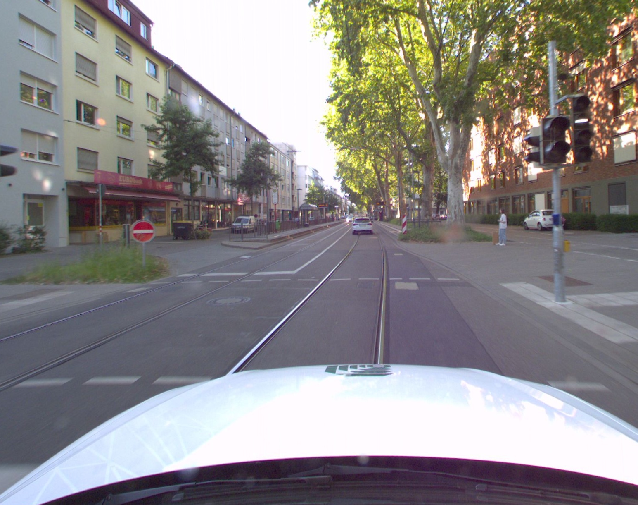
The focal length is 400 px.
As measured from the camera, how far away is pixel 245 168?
46344 millimetres

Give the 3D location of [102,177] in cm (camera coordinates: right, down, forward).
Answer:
(-1322, -466, 2565)

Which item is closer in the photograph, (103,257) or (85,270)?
(85,270)

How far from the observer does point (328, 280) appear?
9.98 m

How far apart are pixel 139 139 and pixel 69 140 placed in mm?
7442

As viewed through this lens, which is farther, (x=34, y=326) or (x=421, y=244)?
(x=421, y=244)

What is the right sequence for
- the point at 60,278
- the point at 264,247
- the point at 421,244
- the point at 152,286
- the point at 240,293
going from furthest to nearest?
the point at 264,247 > the point at 421,244 > the point at 60,278 > the point at 152,286 > the point at 240,293

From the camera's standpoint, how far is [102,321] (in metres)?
6.65

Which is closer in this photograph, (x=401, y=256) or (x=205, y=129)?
(x=401, y=256)

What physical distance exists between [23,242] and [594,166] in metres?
33.6

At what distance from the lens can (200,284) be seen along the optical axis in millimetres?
9886

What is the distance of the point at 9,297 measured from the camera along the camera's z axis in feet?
30.8

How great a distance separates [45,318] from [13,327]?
1.68 feet

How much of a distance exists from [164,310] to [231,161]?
47.0m

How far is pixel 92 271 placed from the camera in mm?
11533

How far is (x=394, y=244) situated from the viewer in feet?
65.6

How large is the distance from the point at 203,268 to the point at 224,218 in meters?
37.5

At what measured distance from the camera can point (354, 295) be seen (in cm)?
761

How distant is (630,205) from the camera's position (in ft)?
68.6

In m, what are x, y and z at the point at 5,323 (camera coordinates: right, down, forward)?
(-4.97, 1.07, 7.02)

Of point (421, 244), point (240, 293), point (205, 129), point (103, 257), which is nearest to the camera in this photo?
point (240, 293)

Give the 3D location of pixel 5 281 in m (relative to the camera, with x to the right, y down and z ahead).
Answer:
(-8.25, 0.68, 11.52)

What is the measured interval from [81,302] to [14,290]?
297 cm
